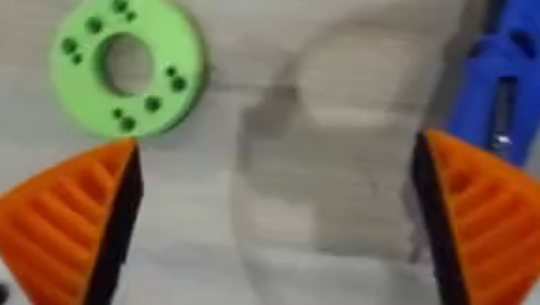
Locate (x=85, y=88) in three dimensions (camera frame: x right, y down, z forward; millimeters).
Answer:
(-109, -38, 399)

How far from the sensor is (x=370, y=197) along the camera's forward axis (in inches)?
16.21

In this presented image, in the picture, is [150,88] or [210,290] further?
[210,290]

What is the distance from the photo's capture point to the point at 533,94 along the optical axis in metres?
0.357

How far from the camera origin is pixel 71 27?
395mm

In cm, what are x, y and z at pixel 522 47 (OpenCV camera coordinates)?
(13.2, -5.5, 35.8)

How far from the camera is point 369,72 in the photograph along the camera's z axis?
40.2cm

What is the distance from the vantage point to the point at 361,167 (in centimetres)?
41.0

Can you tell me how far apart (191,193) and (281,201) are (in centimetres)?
5.5

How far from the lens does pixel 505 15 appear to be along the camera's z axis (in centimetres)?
35.8

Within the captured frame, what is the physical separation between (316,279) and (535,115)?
15.9cm

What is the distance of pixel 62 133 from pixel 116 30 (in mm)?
78

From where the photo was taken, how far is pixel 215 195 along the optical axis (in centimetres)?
42.0

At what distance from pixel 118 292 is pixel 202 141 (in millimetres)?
111

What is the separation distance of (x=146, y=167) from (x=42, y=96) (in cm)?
7.9

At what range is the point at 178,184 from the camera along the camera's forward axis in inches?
16.60

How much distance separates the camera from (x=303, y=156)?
41.2 cm

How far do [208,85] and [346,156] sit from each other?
9.3 centimetres

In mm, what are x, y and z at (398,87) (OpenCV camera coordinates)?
(75, -39, 402)
